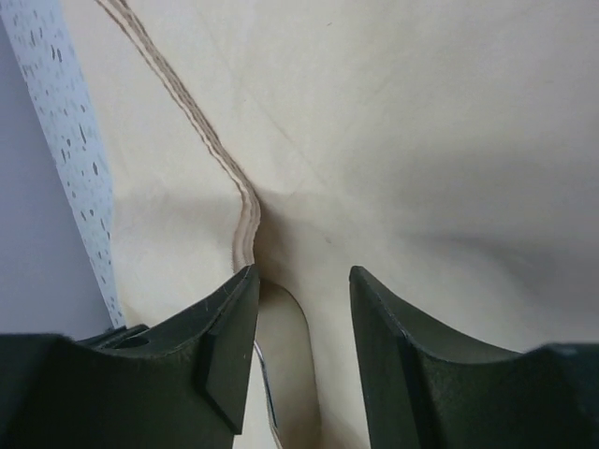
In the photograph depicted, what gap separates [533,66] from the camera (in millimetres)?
113

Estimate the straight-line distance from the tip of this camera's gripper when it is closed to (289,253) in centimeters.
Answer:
8.5

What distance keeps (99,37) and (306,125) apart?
257mm

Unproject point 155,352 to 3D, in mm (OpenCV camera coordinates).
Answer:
(-27, 22, 65)

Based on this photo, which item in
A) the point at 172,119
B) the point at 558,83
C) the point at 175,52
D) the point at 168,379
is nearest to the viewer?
the point at 168,379

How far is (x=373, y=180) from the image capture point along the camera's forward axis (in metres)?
0.170

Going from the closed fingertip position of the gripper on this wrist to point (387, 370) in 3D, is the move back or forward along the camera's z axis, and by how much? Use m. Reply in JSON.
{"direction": "back", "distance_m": 0.067}

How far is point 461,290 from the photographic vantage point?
157 millimetres

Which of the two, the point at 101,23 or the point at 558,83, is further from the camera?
the point at 101,23

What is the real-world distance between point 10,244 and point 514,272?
814 millimetres

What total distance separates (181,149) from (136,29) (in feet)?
0.307

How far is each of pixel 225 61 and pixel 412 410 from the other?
0.210m

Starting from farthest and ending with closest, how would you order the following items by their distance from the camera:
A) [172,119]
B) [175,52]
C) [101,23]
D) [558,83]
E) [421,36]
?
[101,23]
[172,119]
[175,52]
[421,36]
[558,83]

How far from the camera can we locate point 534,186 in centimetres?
12.4

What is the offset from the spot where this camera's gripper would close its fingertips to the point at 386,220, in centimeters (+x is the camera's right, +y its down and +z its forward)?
(3.8, -2.3, 2.3)

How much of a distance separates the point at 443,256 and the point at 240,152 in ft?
0.466

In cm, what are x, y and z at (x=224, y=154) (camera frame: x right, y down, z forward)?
(-5.6, -5.1, 24.8)

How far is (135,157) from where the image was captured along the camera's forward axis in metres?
0.356

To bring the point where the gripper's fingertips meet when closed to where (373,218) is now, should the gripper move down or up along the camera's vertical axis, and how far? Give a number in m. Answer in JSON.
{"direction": "up", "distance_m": 0.024}

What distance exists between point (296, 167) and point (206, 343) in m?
0.140

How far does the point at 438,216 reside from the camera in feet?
0.504

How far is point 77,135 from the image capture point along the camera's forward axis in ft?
1.573

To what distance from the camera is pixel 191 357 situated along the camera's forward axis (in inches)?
2.59

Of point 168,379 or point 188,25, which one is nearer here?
point 168,379

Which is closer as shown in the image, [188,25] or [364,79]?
[364,79]

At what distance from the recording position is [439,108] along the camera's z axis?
13.8 centimetres

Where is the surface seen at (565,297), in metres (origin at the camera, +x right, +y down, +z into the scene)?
(0.092, 0.024, 0.129)
